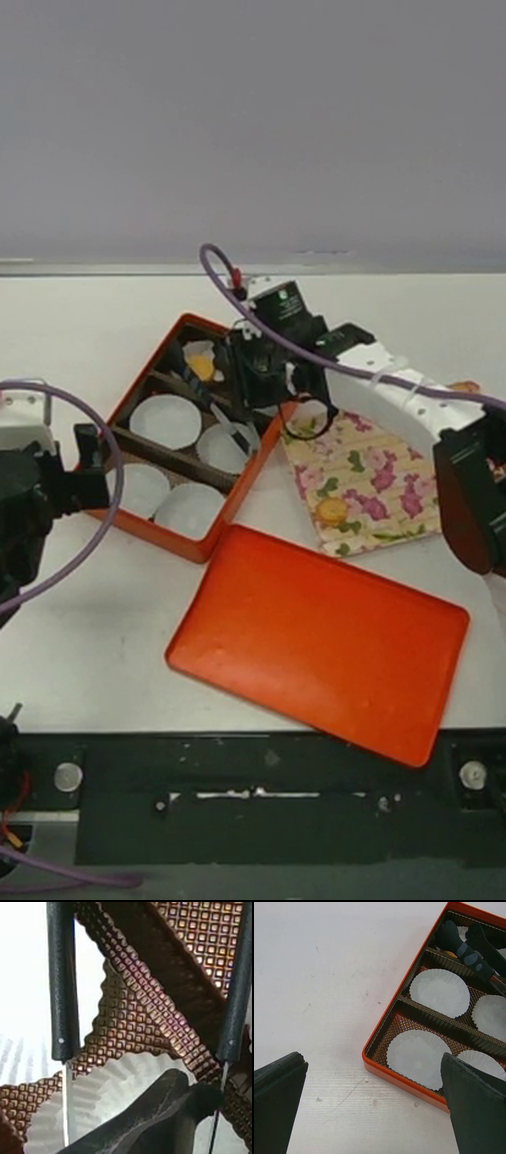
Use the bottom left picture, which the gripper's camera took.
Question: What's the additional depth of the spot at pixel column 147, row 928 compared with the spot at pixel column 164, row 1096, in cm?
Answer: 6.2

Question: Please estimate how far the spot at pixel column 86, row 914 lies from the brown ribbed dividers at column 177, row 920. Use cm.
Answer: 4.0

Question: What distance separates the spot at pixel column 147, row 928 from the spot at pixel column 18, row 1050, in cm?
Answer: 7.4

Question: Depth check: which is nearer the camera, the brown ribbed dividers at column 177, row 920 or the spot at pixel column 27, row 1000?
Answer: brown ribbed dividers at column 177, row 920

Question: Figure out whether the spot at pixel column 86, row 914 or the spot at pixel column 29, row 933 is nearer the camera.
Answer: spot at pixel column 86, row 914

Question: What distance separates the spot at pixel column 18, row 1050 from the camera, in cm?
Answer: 21.9

